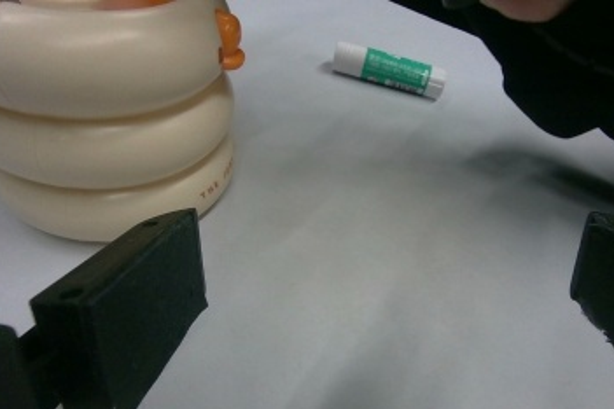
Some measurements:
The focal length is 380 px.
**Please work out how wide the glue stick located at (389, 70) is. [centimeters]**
2.7

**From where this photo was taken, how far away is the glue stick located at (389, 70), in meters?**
0.317

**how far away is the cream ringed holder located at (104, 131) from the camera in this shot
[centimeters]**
12.9

